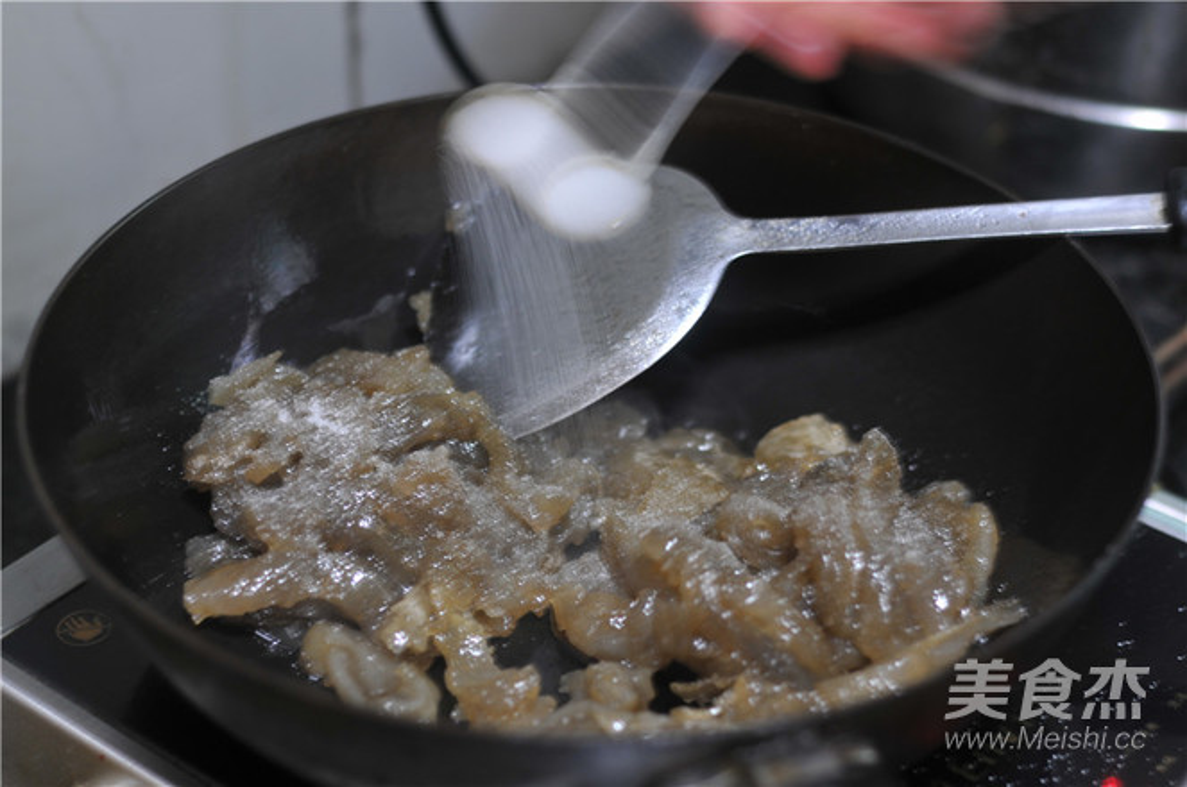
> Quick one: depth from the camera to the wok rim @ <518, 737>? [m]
I'd estimate 0.491 m.
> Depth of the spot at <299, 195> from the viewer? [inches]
The spot at <299, 195> sits about 28.1 in away.
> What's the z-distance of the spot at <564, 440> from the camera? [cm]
Around 70.7 cm.
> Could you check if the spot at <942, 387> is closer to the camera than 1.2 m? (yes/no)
Yes
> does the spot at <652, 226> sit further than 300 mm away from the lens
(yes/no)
Yes
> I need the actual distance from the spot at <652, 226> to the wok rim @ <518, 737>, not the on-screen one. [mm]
~278 mm
